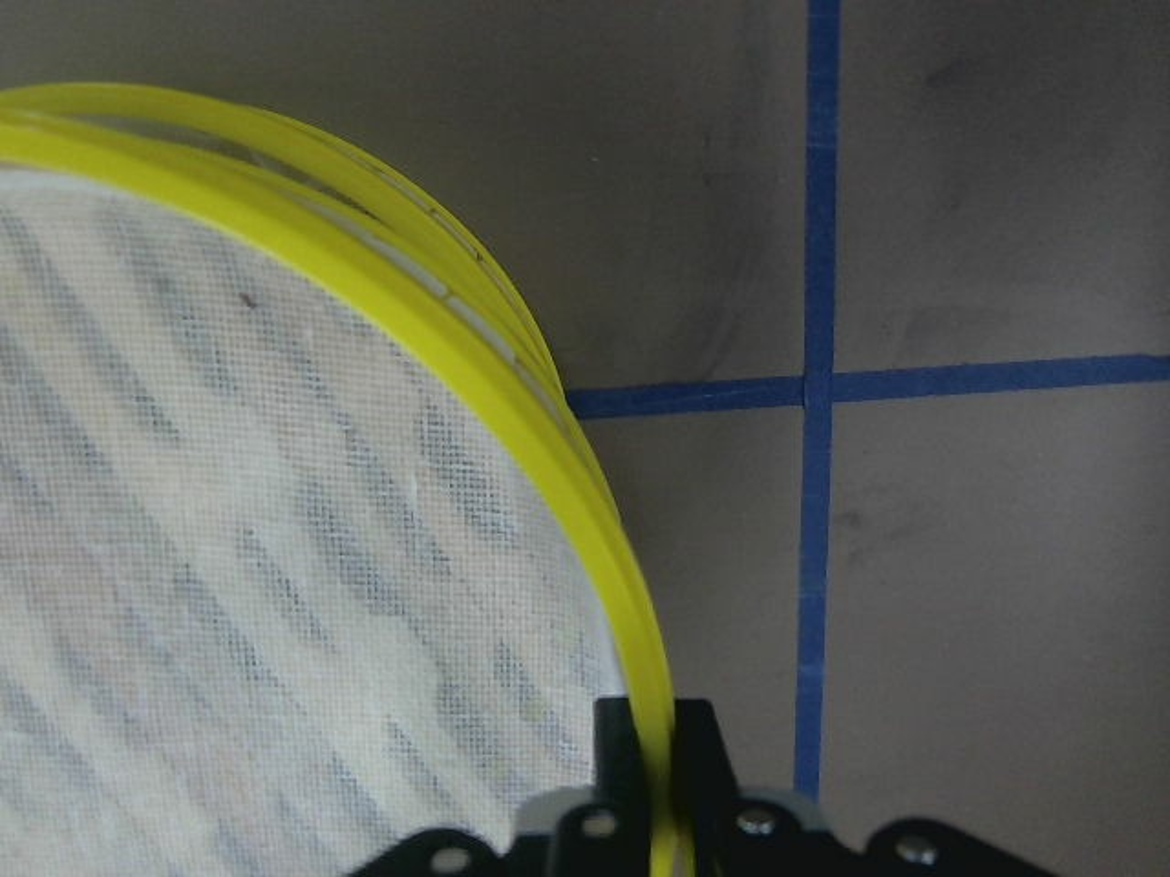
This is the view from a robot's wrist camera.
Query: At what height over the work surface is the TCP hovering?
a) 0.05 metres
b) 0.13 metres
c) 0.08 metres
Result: b
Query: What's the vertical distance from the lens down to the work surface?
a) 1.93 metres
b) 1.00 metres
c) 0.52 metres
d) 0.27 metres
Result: d
